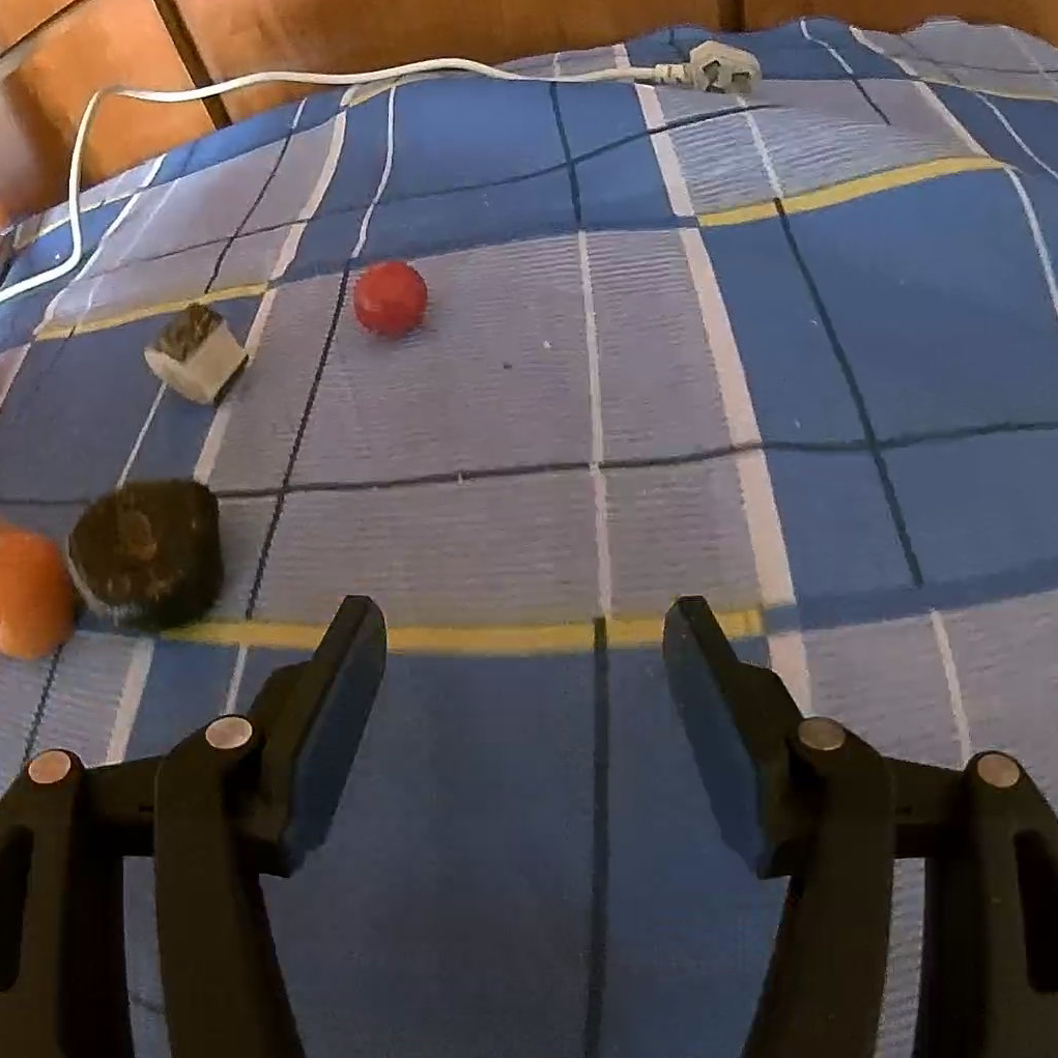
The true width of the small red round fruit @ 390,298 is 2.6 centimeters.
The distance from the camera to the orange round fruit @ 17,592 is 14.3 centimeters.
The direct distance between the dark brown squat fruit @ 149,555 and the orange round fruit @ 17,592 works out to 5.4 centimeters.
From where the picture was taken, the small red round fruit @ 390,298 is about 20.6 centimeters away.
